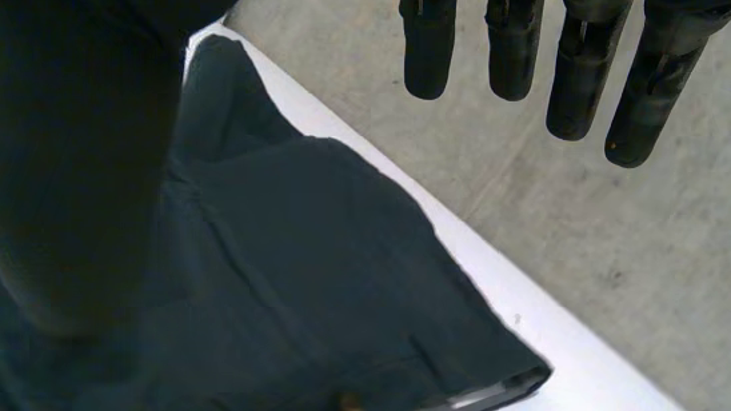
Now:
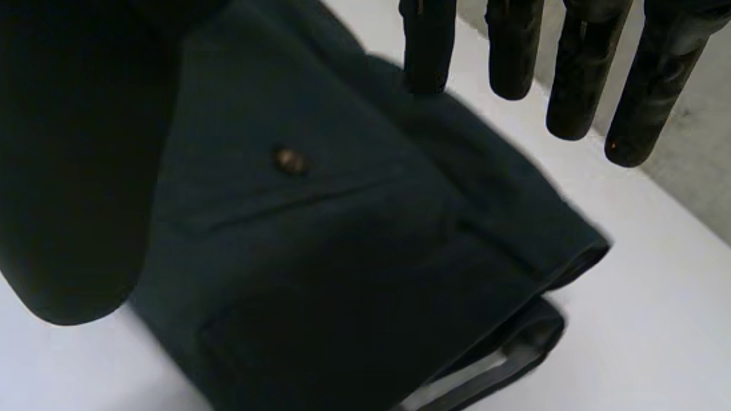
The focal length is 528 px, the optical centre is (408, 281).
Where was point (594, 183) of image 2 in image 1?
[542, 337]
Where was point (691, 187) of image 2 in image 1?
[628, 339]
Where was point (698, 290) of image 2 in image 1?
out of view
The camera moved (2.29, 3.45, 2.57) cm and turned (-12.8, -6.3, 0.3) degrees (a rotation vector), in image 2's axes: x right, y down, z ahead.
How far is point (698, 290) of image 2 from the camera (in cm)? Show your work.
Match in image 1: out of view, so can't triangulate
Estimated depth ≈ 53.6 cm
